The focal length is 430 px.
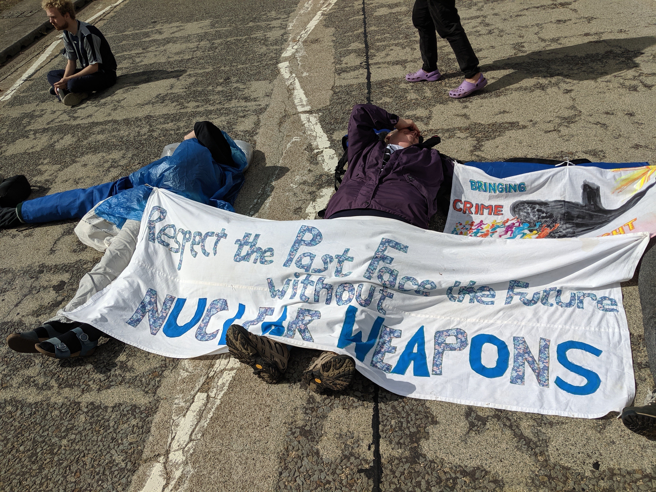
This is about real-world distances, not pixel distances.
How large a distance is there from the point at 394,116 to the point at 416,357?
2.11m

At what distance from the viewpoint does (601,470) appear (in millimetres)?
1915

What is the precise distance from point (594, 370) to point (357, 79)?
167 inches

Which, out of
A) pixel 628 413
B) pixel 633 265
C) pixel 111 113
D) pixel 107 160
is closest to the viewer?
pixel 628 413

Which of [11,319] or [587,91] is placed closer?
[11,319]

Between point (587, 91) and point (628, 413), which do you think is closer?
point (628, 413)

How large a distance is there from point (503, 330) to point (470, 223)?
0.93 m

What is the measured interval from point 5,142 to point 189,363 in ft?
16.4

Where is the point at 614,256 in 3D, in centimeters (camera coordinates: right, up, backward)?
(163, -6, -247)

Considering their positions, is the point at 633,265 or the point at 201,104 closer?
the point at 633,265

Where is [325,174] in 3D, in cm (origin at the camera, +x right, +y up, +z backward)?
(-2, 66, -404)

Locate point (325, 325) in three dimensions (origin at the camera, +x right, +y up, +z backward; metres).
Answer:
(-0.01, -0.44, -2.39)

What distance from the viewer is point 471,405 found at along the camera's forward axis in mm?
2209

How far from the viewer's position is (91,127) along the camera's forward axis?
559 centimetres

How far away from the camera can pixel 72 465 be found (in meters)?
2.26

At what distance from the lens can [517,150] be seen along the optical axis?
3.82 meters

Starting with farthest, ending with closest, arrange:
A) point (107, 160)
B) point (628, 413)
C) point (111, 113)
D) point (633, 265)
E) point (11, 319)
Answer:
1. point (111, 113)
2. point (107, 160)
3. point (11, 319)
4. point (633, 265)
5. point (628, 413)

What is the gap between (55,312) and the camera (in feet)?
10.5

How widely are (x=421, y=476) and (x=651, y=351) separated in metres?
1.32

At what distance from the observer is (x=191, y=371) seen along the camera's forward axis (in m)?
2.60

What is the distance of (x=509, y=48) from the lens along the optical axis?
5332mm

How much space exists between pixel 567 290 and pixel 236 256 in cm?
201

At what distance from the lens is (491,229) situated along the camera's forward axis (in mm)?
3055
